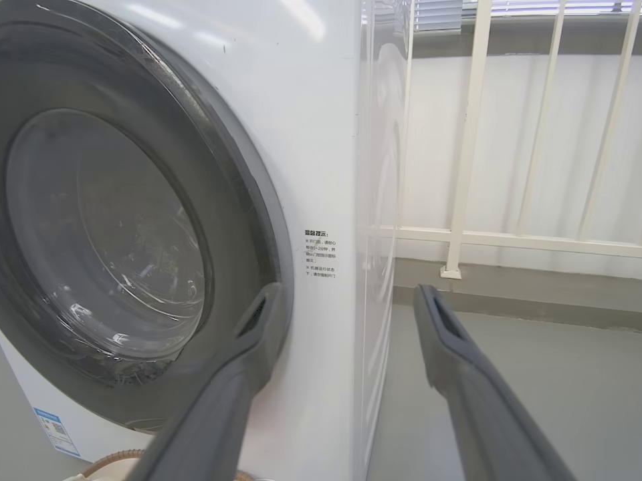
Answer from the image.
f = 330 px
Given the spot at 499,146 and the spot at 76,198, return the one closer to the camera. The spot at 76,198
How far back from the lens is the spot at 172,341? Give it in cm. About 44.8 cm
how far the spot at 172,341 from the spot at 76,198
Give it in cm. About 25.3 cm
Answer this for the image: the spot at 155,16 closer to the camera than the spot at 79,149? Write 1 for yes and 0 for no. 1
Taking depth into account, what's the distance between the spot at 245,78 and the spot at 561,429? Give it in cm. About 89.7 cm
